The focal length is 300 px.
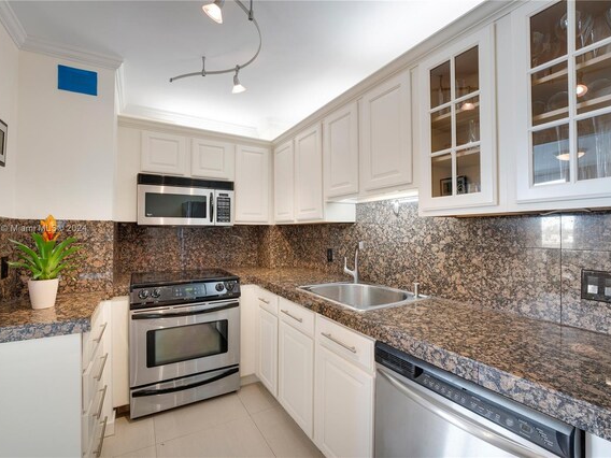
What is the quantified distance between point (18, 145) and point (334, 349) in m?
2.21

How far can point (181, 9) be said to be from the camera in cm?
151

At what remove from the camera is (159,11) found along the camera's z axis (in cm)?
152

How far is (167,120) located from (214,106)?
1.68 feet

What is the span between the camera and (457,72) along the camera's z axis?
54.6 inches

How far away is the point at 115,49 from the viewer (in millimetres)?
1833

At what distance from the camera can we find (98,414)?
1687mm

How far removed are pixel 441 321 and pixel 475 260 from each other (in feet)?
1.55

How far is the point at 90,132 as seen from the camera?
190 centimetres

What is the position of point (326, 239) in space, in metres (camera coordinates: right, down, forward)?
(0.19, 0.09, 2.72)

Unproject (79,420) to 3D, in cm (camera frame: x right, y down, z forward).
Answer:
(-101, 86, 128)

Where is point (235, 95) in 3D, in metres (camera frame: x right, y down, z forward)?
(-0.61, -1.14, 2.50)

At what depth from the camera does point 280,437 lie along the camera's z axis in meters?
1.93

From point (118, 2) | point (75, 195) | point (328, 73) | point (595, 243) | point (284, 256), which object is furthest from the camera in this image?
point (284, 256)

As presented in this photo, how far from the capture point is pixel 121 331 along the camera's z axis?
79.1 inches

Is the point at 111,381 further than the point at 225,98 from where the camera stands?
No

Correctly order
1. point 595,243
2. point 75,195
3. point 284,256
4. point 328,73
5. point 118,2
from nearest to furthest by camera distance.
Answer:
point 595,243 → point 118,2 → point 75,195 → point 328,73 → point 284,256

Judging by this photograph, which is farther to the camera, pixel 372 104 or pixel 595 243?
pixel 372 104

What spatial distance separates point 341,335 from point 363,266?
0.89m

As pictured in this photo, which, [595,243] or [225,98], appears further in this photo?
[225,98]

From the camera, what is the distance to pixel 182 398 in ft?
7.07

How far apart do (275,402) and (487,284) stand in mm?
1775

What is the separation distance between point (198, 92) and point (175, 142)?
47 centimetres
